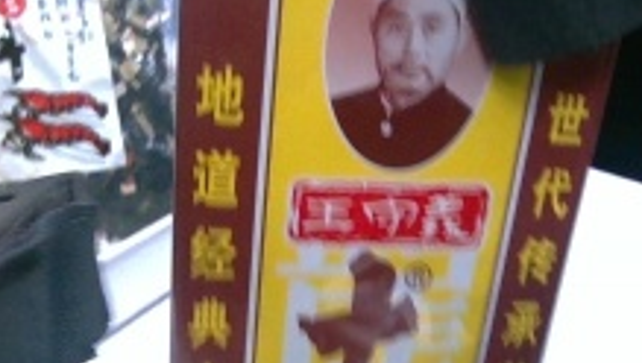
Give me the depth of point (347, 68). (Unit: mm)
68

Give me the depth of point (502, 285). (Unit: mm)
80

Give me the depth of point (224, 144). (Unit: mm)
69

Give me the depth of point (277, 147). (Unit: mm)
70

Give me the depth of point (332, 241). (Unit: mm)
75

